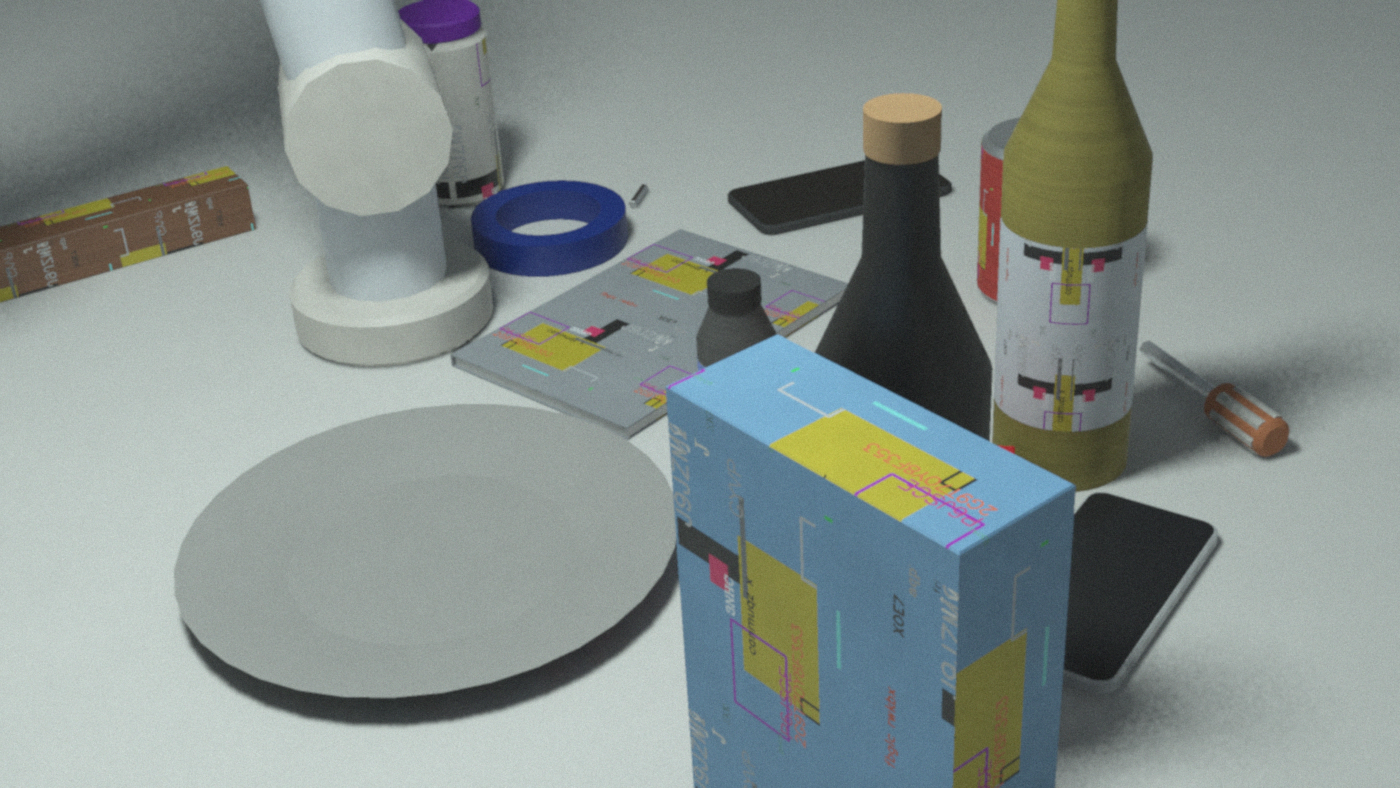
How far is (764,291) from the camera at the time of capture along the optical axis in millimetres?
1183

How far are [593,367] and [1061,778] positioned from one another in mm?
435

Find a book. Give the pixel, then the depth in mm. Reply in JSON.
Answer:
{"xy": [634, 331], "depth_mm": 1144}

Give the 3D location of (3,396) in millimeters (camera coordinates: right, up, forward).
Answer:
(-446, -2, 1132)

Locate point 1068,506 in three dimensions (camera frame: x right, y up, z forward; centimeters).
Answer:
(12.7, -3.9, 61.1)

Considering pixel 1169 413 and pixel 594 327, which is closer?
pixel 1169 413

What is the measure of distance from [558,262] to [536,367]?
14.5 centimetres

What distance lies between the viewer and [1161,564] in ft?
2.97

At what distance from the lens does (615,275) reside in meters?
1.22

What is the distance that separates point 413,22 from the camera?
127.6 cm

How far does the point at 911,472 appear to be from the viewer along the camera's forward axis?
62.0 centimetres

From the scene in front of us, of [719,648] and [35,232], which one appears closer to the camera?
[719,648]

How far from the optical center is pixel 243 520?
972mm

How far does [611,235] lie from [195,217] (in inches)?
12.32

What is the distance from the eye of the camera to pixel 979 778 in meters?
0.64

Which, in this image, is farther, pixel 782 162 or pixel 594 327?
pixel 782 162

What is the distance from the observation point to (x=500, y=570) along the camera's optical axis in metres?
0.94

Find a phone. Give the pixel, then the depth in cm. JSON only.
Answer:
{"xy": [806, 199], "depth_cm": 130.8}

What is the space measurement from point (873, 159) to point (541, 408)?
45.0cm
